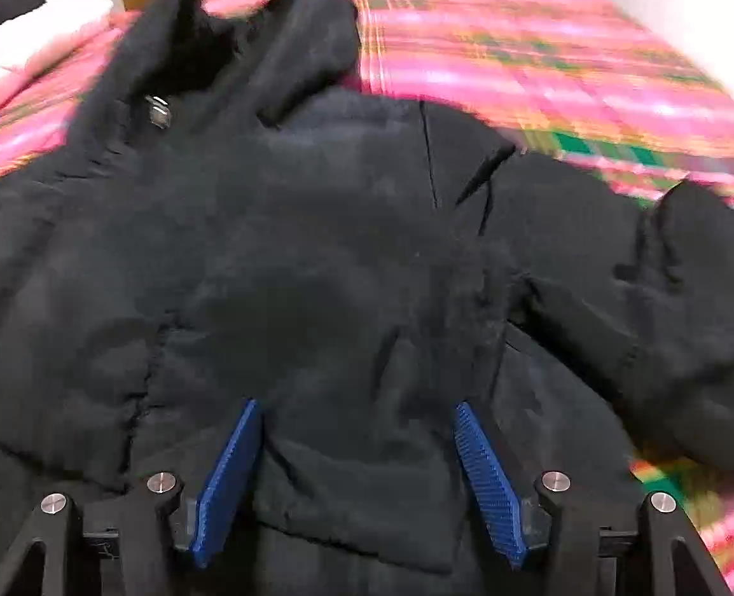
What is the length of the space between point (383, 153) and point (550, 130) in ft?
0.603

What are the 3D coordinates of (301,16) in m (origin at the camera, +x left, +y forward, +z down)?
(0.045, 0.223, -0.200)

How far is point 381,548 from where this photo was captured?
95 millimetres

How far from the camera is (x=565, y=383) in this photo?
0.131 metres

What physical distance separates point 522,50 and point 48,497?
0.575 metres

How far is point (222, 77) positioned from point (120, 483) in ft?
0.827

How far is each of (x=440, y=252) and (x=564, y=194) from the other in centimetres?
8.0

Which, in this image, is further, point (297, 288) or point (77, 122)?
point (77, 122)

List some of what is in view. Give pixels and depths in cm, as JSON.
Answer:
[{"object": "black hooded puffer jacket", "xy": [294, 235], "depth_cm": 15.8}, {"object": "pink plaid bed", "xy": [580, 70], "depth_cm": 36.9}]

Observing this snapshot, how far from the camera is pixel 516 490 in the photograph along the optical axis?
2.82 inches

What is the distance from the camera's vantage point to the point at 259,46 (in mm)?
227

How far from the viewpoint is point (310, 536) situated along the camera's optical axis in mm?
98

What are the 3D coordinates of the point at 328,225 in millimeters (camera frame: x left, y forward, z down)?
(16, 161, -30)

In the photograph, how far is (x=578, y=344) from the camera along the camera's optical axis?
0.130 meters

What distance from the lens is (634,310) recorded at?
0.127 metres

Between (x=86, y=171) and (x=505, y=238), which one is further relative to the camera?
(x=86, y=171)

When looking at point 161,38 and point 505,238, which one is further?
point 161,38

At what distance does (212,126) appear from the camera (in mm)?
213
